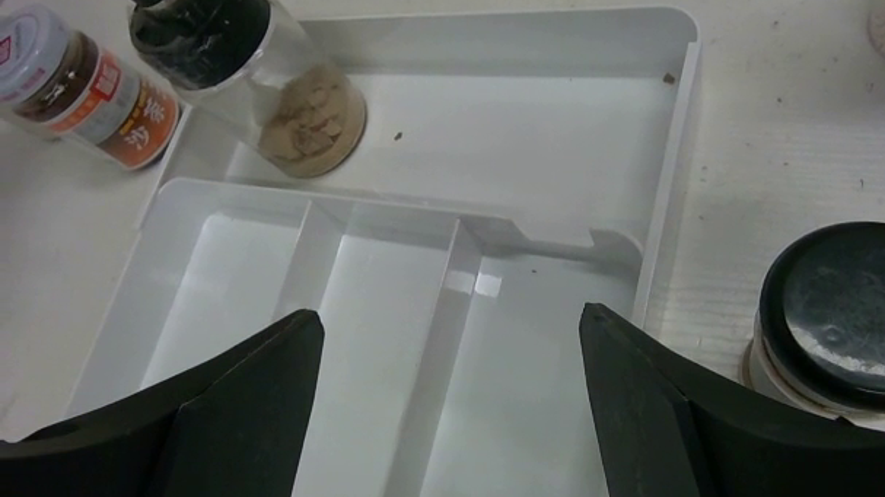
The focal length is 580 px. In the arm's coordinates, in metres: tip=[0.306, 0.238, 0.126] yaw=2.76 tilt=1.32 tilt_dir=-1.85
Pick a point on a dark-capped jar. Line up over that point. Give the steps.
Dark-capped jar: at (852, 312)
Spot straight below the gripper: (550, 388)
Gap right in the image ≈ 0.090 m
Gap up in the image ≈ -0.009 m (as if seen from straight overhead; perspective puts the point's pixel above the landing spot)
Image right, in the arm's axes = (cos(yaw), sin(yaw)) = (cos(2.76), sin(2.76)) = (-0.928, 0.372)
Image up, in the arm's axes = (-sin(yaw), cos(yaw)) = (-0.372, -0.928)
Move = gap right * image right + gap up * image up = 0.090 * (-0.928, 0.372) + (-0.009) * (-0.372, -0.928) = (-0.080, 0.042) m
Goal = tip + move = (0.306, 0.238) + (-0.080, 0.042) = (0.226, 0.280) m
Length of the move = sqrt((-0.080)^2 + 0.042^2) = 0.090 m
Lined up before the move (within 0.02 m)? 0.090 >= 0.02, so no
